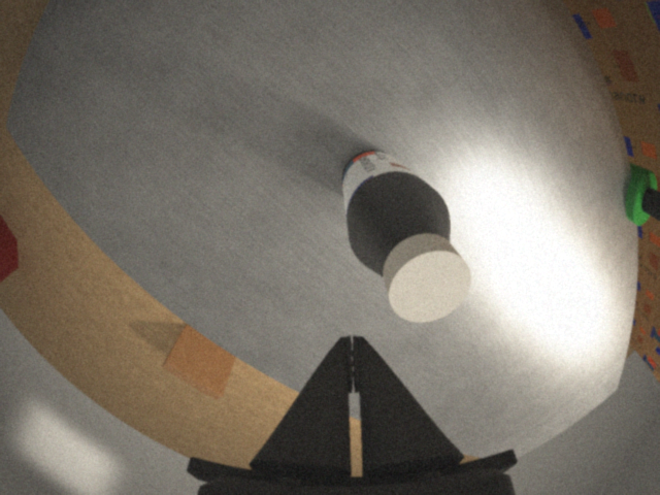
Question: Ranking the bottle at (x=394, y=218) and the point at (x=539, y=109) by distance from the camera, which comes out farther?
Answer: point at (x=539, y=109)

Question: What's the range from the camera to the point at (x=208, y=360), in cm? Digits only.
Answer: 129.6

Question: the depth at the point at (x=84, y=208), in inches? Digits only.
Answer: 9.5

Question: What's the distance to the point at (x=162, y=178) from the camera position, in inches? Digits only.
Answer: 9.0

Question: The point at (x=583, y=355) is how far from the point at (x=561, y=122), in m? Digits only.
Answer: 0.530

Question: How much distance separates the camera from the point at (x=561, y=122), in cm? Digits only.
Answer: 18.7

